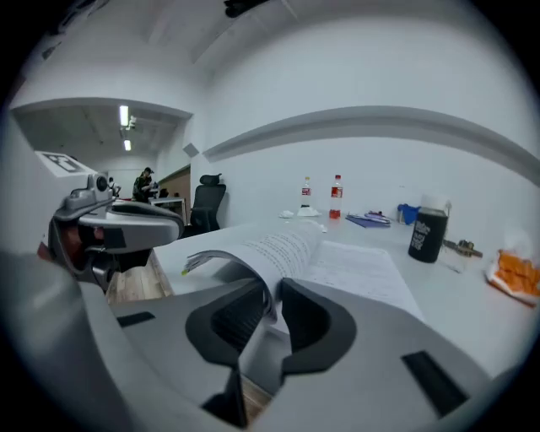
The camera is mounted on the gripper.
Along the camera's viewing axis, the surface at <203, 171> is 5.7 feet out.
The estimated distance from the surface at <186, 148> to the surface at <205, 117> is 1.9 feet.
The surface at <171, 191> is at a depth of 10.8 feet.
The vector from the surface at <203, 171> to the surface at <238, 108> has a length of 3.4 feet.
